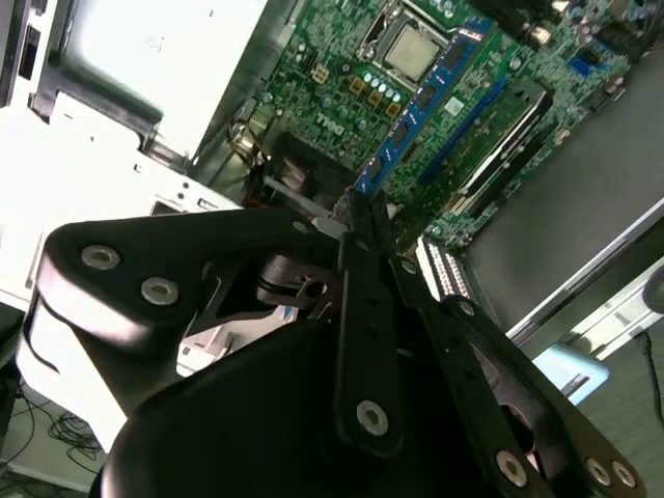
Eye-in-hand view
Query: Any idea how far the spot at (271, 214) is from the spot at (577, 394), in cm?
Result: Roughly 55.5 cm.
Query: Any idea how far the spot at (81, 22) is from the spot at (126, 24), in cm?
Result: Roughly 2.1 cm.
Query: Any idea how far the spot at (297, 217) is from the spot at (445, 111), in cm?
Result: Roughly 28.0 cm.
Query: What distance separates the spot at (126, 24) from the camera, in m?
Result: Roughly 0.196 m.
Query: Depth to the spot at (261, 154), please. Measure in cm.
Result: Roughly 31.5 cm.
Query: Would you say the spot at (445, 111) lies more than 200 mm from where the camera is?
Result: Yes.
